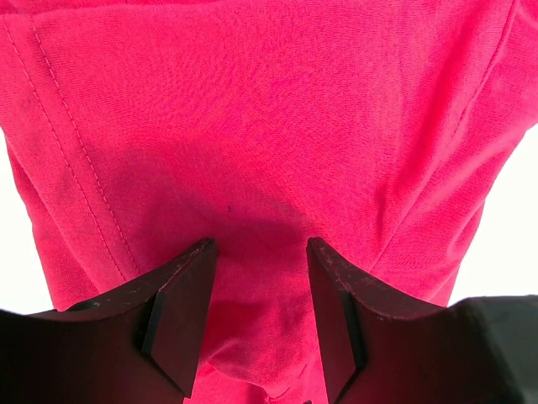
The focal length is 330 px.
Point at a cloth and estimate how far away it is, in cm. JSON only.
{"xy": [258, 126], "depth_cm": 12.4}
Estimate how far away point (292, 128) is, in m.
0.127
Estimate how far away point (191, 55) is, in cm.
11.3
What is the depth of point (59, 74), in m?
0.106
